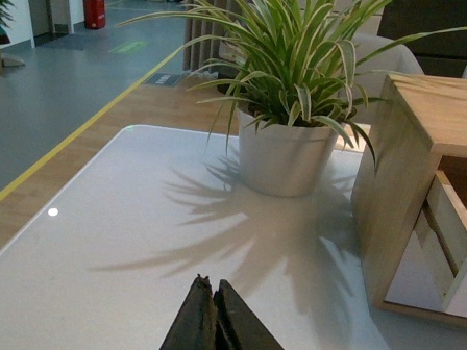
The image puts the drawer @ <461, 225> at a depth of 314 mm.
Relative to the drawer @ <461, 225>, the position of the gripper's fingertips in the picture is lower.
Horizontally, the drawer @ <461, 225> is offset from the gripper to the right.
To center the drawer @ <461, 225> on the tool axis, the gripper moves 211 mm right and 101 mm down.
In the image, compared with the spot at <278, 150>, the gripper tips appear lower.
